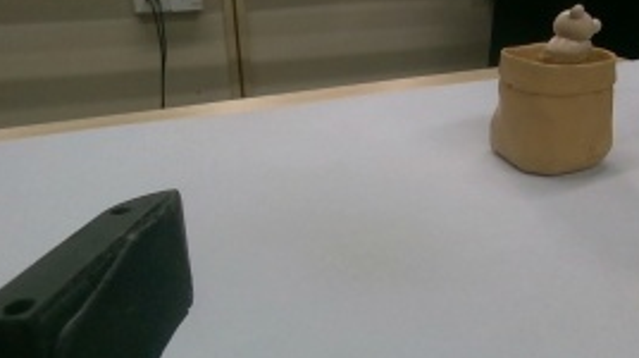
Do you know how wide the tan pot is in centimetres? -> My estimate is 7.5 centimeters.
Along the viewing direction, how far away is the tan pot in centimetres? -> It's 33.9 centimeters away.
